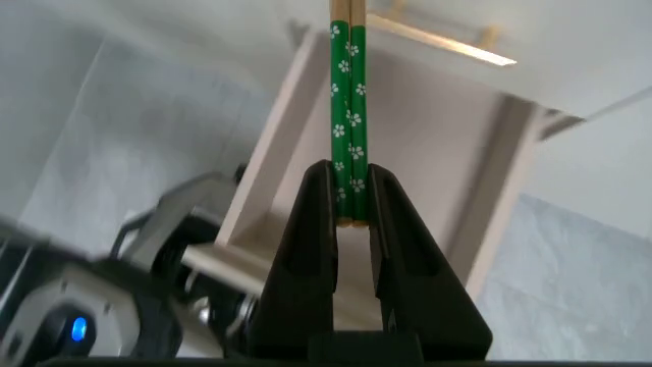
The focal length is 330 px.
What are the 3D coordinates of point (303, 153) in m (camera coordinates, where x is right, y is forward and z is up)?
(-0.039, 0.586, 0.051)

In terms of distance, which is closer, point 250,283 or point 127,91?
point 250,283

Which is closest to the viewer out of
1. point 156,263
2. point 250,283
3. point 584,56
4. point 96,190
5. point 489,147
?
point 584,56

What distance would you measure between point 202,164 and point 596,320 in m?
1.15

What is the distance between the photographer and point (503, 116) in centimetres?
54.0

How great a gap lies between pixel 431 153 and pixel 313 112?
21.2 centimetres

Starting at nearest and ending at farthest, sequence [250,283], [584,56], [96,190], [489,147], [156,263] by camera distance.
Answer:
1. [584,56]
2. [250,283]
3. [489,147]
4. [156,263]
5. [96,190]

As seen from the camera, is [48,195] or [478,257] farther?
[48,195]

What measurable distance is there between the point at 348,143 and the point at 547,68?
276mm

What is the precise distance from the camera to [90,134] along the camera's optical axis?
1.06 meters

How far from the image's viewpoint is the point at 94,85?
1041 mm

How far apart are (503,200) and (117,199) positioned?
1.08 metres

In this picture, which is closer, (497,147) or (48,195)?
(497,147)

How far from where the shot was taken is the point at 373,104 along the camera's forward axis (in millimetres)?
569

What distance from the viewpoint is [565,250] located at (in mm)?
854

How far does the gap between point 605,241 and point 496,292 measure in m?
0.29

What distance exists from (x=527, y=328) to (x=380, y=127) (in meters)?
0.73

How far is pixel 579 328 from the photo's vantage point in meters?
0.86

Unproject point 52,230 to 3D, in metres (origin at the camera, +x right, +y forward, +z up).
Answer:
(-0.915, 1.106, -0.162)

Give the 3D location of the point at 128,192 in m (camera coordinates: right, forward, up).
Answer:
(-0.615, 1.037, -0.030)

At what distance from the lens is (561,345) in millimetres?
868

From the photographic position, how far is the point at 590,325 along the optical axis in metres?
0.85

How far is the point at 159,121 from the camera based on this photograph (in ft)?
3.27
